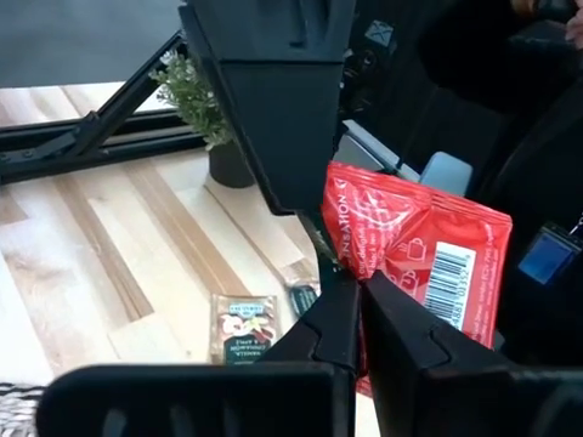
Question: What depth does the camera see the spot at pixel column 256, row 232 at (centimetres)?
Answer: 47.8

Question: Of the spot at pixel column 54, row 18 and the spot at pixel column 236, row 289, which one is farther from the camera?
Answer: spot at pixel column 54, row 18

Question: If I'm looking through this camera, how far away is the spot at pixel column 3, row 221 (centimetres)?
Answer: 40.1

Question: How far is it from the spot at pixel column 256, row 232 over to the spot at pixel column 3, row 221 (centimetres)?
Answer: 24.9

